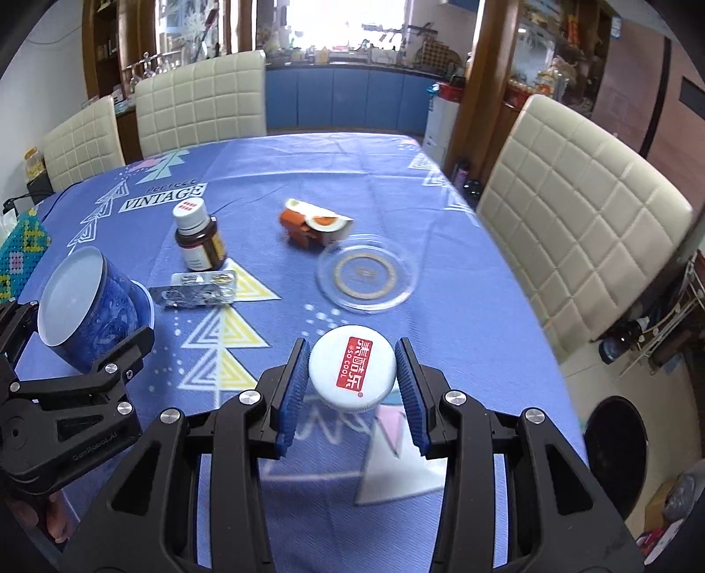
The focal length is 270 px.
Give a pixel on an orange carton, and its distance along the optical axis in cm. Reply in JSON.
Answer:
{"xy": [315, 227], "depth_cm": 23.7}

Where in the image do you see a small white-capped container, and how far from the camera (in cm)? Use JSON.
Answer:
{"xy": [351, 373], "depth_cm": 11.1}

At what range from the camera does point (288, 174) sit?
37.5 cm

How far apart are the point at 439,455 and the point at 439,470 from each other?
0.12m

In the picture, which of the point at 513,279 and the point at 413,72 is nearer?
the point at 513,279

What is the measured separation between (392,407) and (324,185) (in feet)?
0.96

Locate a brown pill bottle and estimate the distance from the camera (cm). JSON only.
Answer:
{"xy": [198, 240], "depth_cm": 21.3}

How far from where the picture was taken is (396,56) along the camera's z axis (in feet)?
7.80

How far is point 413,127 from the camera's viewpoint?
272.7 cm

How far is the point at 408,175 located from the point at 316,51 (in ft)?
10.20

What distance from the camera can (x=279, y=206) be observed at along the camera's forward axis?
32.1 centimetres

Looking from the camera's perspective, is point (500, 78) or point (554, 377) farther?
point (500, 78)

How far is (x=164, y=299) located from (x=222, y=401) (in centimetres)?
10.4

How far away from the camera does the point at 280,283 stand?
0.24 meters

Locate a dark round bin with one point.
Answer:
[617,441]

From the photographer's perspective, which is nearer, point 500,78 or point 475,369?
point 475,369

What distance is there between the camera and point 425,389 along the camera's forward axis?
0.279 ft

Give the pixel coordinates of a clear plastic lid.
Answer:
(368, 276)

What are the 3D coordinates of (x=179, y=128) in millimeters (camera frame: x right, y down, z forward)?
(-482, -432, 557)

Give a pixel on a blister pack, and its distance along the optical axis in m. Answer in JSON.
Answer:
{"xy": [203, 289], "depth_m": 0.194}

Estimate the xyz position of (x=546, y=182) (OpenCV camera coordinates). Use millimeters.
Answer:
(351, -182, 374)

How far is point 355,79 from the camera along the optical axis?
7.441 feet

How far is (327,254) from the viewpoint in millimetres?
269
